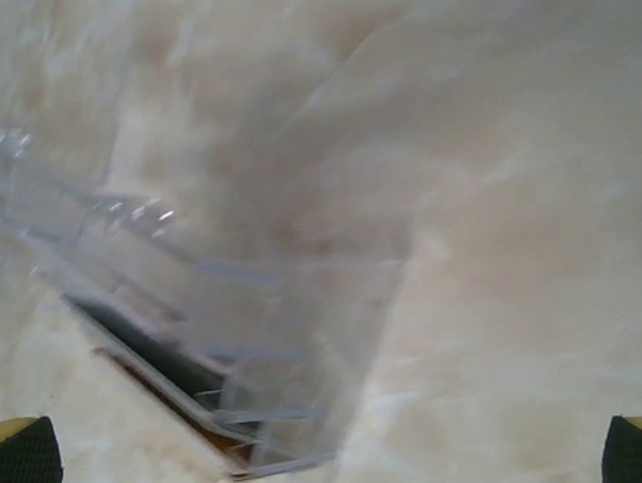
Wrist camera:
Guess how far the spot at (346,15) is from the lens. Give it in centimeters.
22.6
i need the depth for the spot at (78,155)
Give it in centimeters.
34.3
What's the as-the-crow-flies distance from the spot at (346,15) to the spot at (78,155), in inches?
7.9
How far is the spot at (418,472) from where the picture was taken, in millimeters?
201
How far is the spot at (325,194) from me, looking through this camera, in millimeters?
230
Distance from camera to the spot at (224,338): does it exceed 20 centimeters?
yes
